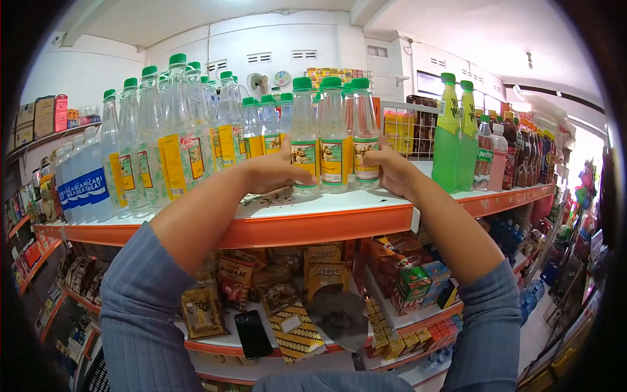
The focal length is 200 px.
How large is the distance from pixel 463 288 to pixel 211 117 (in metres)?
0.603

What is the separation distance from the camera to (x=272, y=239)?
26.6 centimetres

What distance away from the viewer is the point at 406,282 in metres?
0.454

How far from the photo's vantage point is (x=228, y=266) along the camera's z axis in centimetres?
57.9

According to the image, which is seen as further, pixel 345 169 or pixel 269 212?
pixel 345 169

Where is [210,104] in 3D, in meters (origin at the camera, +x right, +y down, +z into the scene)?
(-0.242, -0.226, 0.398)

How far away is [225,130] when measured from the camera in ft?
1.347

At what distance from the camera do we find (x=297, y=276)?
63.8 cm

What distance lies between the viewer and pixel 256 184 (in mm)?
284

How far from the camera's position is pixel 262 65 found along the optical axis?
233.7cm

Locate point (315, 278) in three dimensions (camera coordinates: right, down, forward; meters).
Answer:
(0.014, 0.245, 0.588)

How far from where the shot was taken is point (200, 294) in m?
0.469

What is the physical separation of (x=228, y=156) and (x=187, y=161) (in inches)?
7.45

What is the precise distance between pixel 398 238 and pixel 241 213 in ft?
1.979

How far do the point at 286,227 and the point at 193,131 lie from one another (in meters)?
0.201

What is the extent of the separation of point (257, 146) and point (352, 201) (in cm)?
28.7

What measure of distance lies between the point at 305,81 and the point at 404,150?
45.2 cm

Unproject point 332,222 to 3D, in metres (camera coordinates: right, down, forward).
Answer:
(0.030, 0.032, 0.272)

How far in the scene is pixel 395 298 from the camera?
1.679ft
